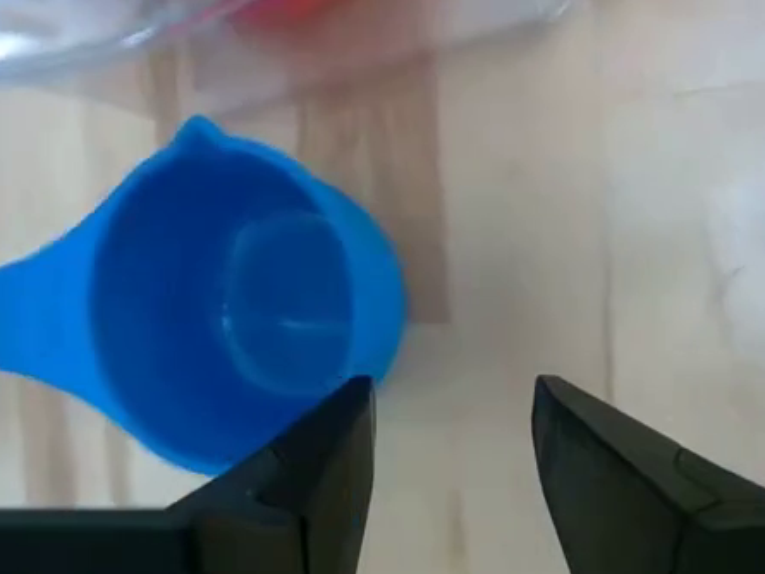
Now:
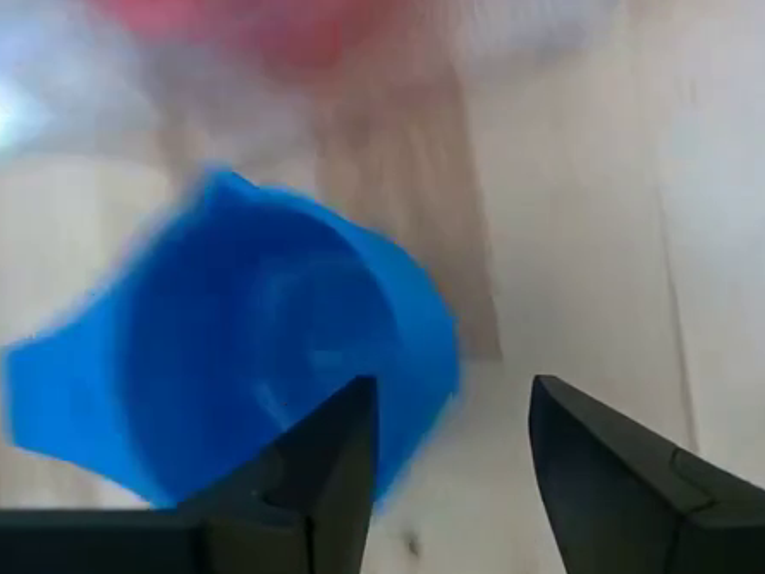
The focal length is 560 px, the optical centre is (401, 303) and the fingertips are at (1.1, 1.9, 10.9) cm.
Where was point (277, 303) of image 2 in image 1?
[245, 250]
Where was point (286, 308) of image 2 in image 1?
[253, 255]
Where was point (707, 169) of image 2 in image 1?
[647, 160]
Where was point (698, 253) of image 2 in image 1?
[633, 238]
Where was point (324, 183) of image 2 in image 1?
[298, 142]
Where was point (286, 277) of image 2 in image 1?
[254, 229]
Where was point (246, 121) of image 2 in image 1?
[231, 77]
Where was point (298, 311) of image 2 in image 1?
[264, 259]
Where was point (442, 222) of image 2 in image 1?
[404, 188]
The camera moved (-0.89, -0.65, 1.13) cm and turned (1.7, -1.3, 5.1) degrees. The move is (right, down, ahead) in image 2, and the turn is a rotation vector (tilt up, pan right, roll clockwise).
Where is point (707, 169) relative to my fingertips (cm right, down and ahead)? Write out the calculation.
Same point in image 1: (647, 160)
Lens distortion: small
With the camera's turn undone = (647, 160) rotated by (-1.7, 1.3, -5.1) degrees = (647, 154)
Disparity in x = 647 - 707 = -60 px
Pixels from centre = 647 - 401 = 246 px
Depth = (focal length · move right - pixels from centre · move ahead) / disparity = (560 · (-0.89) - 246 · 1.13) / (-60) = (-498.4 - 277.98) / (-60) = -776.38 / (-60) = 12.9 cm
Right of the camera = (x - centre x) · depth / focal length = (707 - 401) · 12.9 / 560 = 7.0 cm
Down from the camera = (y - centre y) · depth / focal length = (169 - 303) · 12.9 / 560 = -3.1 cm
From the fingertips = (right, down, depth) - fingertips = (7.0, -3.1, 12.9) - (1.1, 1.9, 10.9) = (5.9, -5.0, 2.0) cm
If I closed now, would that point be between the fingertips? no
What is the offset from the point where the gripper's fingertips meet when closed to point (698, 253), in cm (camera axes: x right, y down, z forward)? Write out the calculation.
Same point in image 1: (633, 238)
Lens distortion: small
With the camera's turn undone = (633, 238) rotated by (-1.7, 1.3, -5.1) degrees = (641, 233)
Disparity in x = 641 - 698 = -57 px
Pixels from centre = 641 - 401 = 240 px
Depth = (focal length · move right - pixels from centre · move ahead) / disparity = (560 · (-0.89) - 240 · 1.13) / (-57) = (-498.4 - 271.2) / (-57) = -769.6 / (-57) = 13.5 cm
Right of the camera = (x - centre x) · depth / focal length = (698 - 401) · 13.5 / 560 = 7.2 cm
Down from the camera = (y - centre y) · depth / focal length = (253 - 303) · 13.5 / 560 = -1.2 cm
From the fingertips = (right, down, depth) - fingertips = (7.2, -1.2, 13.5) - (1.1, 1.9, 10.9) = (6.1, -3.1, 2.6) cm
If I closed now, would that point be between the fingertips? no
